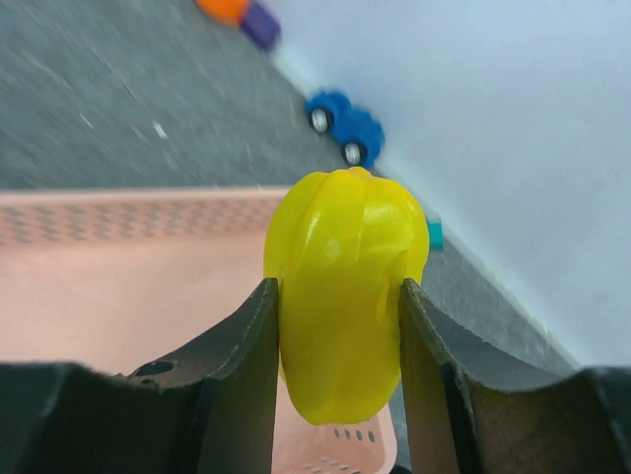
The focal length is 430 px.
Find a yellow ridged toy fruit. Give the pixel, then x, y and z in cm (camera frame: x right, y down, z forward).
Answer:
(345, 248), at (0.9, 0.3, 12.2)

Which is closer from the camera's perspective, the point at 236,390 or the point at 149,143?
the point at 236,390

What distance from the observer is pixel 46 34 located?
35.8 centimetres

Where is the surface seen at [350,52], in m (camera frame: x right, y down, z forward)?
(0.037, -0.188, 0.433)

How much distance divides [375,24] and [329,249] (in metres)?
0.347

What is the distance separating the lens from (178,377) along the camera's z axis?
2.68 inches

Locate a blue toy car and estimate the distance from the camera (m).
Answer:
(345, 122), 0.442 m

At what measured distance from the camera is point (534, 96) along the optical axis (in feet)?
1.166

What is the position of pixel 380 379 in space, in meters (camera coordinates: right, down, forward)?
(0.021, 0.045, 0.134)

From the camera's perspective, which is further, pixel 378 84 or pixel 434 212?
pixel 434 212

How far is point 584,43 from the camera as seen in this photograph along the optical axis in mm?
309

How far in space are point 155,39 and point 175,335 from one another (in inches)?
10.52

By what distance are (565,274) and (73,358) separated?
0.476 metres

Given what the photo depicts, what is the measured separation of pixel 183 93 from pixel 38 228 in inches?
7.21

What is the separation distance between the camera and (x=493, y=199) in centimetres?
45.1

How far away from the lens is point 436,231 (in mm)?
457

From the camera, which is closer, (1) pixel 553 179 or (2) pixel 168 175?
(2) pixel 168 175

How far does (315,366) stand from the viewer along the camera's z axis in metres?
0.132

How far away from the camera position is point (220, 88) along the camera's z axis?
0.415 m
